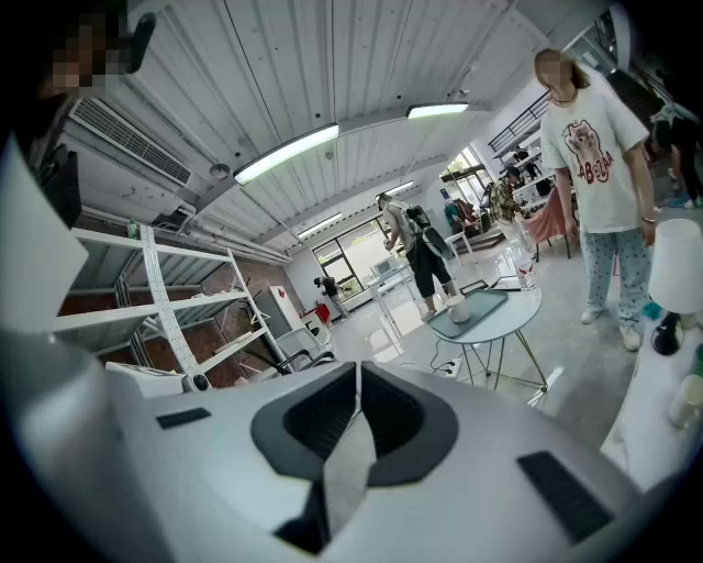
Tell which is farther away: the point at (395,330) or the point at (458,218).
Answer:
The point at (458,218)
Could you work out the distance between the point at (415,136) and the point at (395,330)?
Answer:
3.56 m
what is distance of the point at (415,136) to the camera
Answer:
2.49 m
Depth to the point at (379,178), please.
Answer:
3.60 m
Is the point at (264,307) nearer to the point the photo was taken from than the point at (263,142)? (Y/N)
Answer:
N
